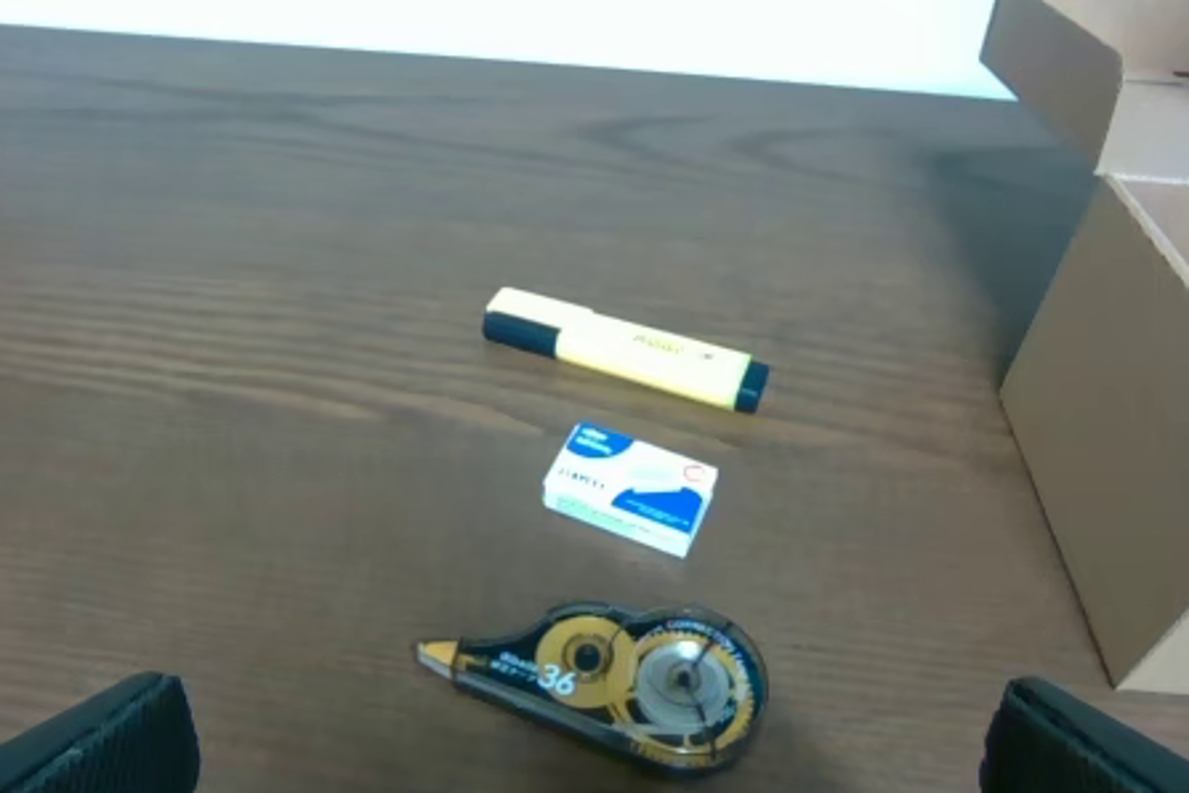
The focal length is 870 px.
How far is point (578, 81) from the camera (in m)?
0.56
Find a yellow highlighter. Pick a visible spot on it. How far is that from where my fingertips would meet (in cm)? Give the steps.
Where the fingertips would meet: pixel (575, 725), depth ≈ 9.5 cm
Yellow highlighter: pixel (533, 323), depth ≈ 35.0 cm
Forward = object depth - fingertip depth = 35.0 - 9.5 = 25.5 cm
Right of the fingertips ≈ -2.0 cm
Down from the fingertips ≈ -7.3 cm
Total distance = √(forward² + right² + down²) = √(25.5² + (-2.0)² + (-7.3)²) = 26.6 cm
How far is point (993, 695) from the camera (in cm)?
25.4
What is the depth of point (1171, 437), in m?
0.24
